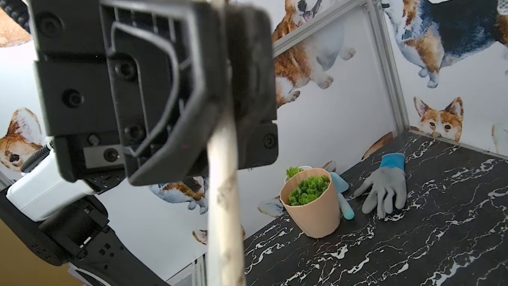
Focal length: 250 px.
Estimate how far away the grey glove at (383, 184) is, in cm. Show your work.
True span ≈ 11.5 cm
Edge pixels: (371, 174), (405, 202)
Span in the image = √((405 − 371)² + (202 − 174)²) = 44 px
Depth = focal length × true span ÷ span in the image = 250 × 11.5 ÷ 44 = 65.3 cm
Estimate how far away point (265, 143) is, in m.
0.13
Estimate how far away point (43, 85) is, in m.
0.11
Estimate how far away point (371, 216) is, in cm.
61.5
